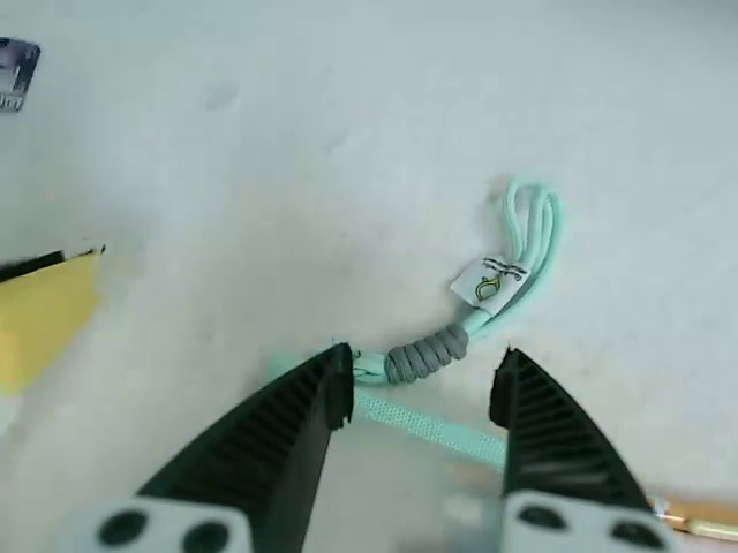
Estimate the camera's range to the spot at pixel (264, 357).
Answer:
Maybe 258 mm.
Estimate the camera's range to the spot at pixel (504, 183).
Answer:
Maybe 275 mm.
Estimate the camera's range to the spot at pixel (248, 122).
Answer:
Maybe 311 mm.
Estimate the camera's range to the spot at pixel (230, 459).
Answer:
Maybe 92 mm.
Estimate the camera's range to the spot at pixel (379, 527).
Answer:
Maybe 224 mm.
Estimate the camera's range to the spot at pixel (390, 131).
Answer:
Maybe 295 mm.
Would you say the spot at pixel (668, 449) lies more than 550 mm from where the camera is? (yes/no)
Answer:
no
